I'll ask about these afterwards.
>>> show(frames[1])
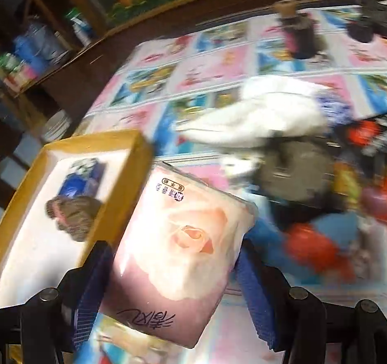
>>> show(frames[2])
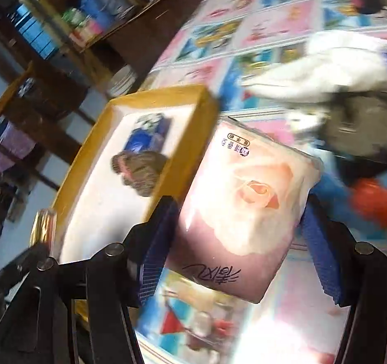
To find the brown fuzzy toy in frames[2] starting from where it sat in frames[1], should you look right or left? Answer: right
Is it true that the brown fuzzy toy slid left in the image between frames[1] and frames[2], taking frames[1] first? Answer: no
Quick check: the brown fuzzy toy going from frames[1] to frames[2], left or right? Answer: right
